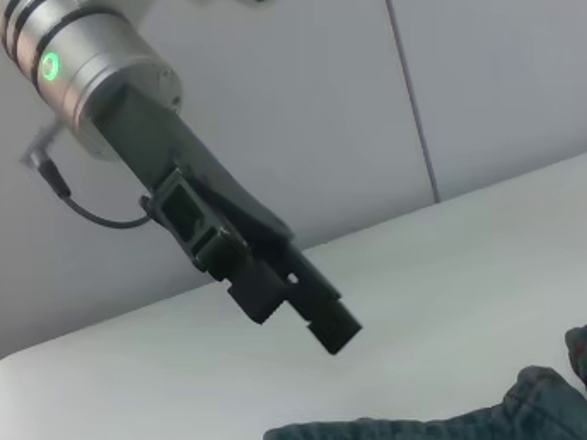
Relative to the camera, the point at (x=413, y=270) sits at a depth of 74.3 cm.
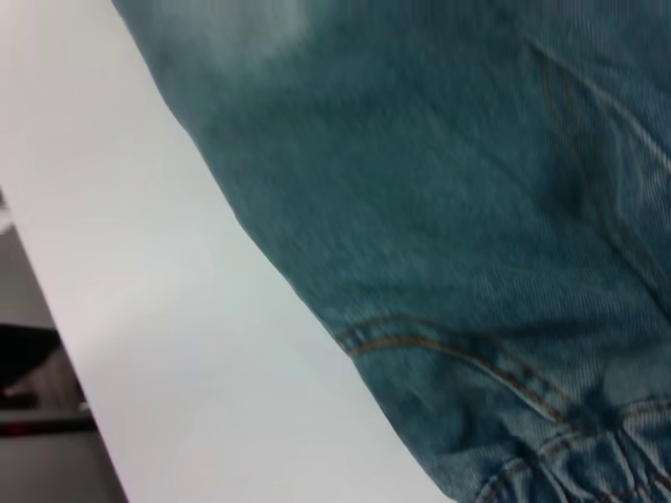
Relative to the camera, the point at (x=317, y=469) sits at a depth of 24.0 cm.
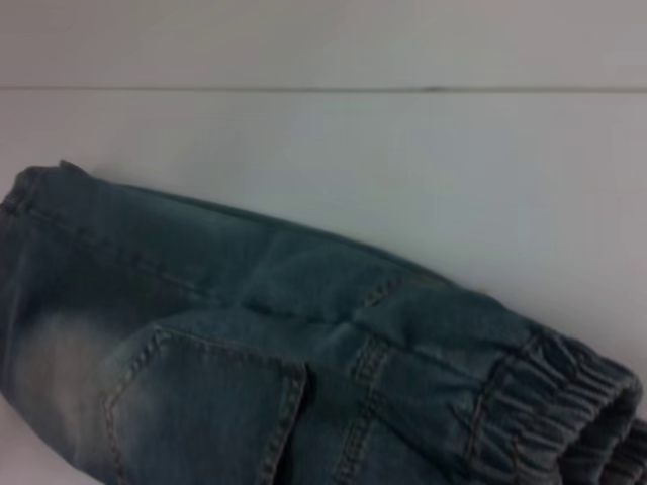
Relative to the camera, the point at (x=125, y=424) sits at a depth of 37.3 cm.
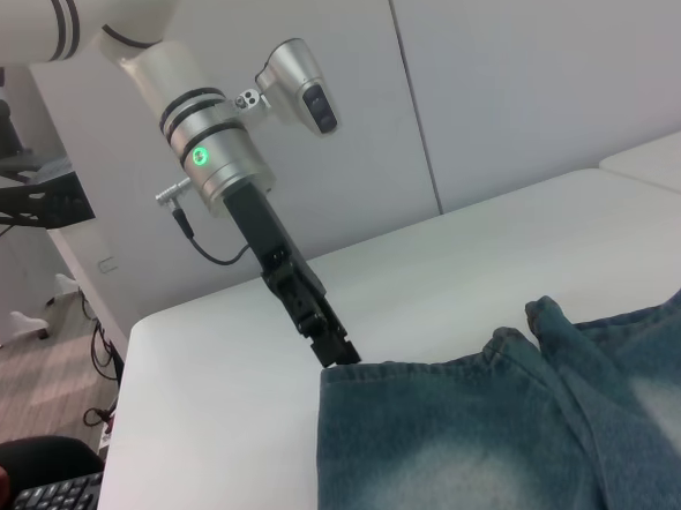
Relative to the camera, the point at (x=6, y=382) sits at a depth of 273.4 cm.
